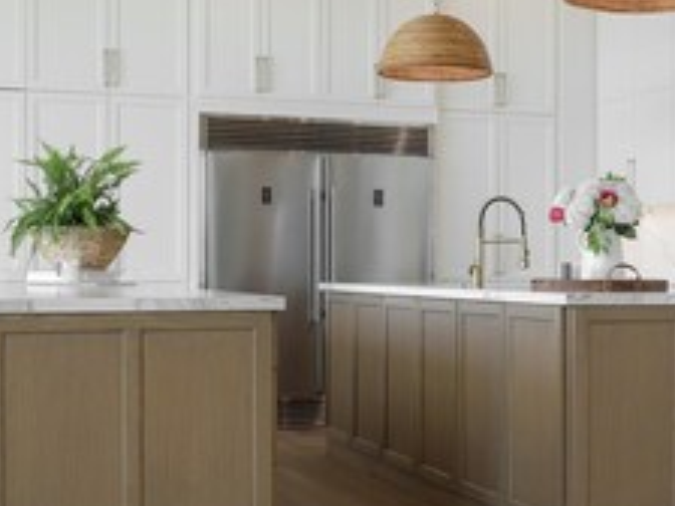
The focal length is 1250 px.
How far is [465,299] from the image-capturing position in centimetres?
447

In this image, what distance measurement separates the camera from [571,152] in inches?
296

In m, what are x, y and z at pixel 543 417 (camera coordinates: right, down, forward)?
(0.64, 0.51, 3.84)

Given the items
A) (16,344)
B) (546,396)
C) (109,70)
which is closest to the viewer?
(16,344)

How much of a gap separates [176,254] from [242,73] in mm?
1065

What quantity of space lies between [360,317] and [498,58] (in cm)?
242

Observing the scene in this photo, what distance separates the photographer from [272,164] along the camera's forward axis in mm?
6879

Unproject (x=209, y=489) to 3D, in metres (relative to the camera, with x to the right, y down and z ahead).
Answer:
(-0.34, 0.64, 3.39)

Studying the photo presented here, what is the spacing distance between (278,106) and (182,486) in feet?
12.6

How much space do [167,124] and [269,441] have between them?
3.62 m

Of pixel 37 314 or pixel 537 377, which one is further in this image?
pixel 537 377

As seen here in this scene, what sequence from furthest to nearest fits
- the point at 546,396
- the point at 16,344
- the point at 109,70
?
1. the point at 109,70
2. the point at 546,396
3. the point at 16,344

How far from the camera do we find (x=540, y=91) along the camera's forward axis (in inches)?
295

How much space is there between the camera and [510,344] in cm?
411

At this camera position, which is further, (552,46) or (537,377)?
(552,46)

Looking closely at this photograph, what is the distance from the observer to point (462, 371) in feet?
14.8

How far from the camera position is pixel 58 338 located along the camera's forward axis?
3.24 m

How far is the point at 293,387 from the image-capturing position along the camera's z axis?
6940 millimetres

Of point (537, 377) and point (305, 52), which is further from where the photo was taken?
point (305, 52)

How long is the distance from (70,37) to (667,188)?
333cm

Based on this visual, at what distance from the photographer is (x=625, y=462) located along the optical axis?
3.78 m

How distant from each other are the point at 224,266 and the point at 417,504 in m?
2.46

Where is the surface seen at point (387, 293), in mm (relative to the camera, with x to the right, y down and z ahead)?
(214, 171, 5260)
